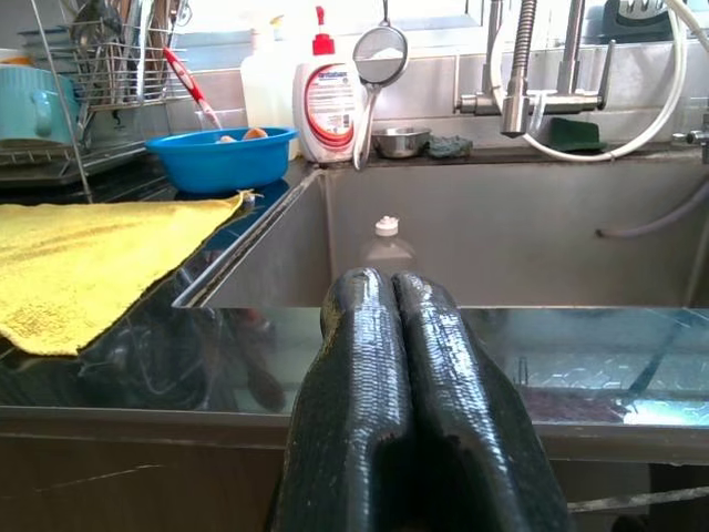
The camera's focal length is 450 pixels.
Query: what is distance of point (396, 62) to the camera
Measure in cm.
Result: Approx. 59.8 cm.
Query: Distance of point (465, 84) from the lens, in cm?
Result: Approx. 61.4 cm.
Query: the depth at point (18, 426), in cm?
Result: Approx. 17.0 cm.
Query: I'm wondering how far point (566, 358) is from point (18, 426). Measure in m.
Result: Approx. 0.217 m.
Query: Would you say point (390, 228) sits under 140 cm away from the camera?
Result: Yes.
